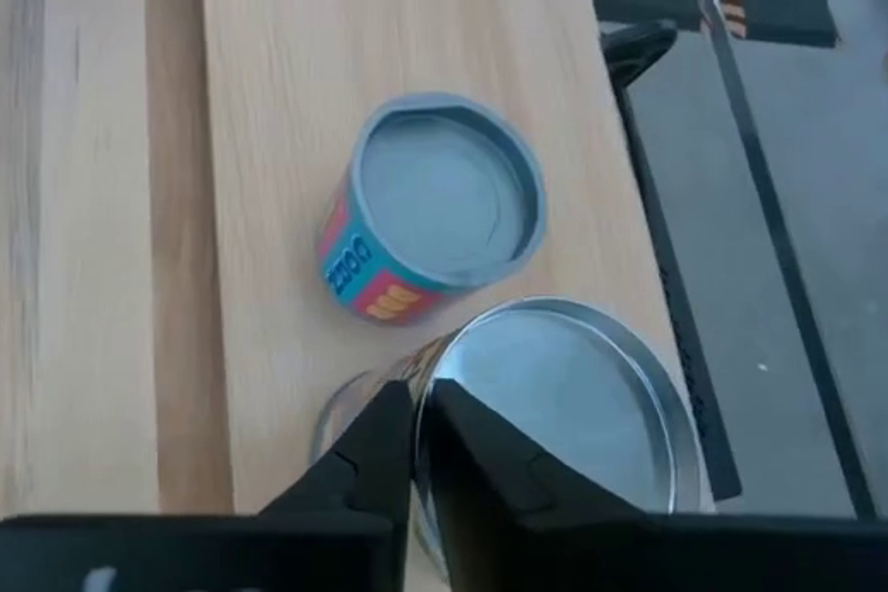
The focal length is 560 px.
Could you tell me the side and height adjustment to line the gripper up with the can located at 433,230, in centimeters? right 0.9 cm, then up 2.2 cm
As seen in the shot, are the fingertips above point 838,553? yes
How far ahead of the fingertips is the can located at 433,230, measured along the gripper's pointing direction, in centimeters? 6.3 cm
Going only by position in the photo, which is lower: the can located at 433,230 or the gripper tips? the gripper tips
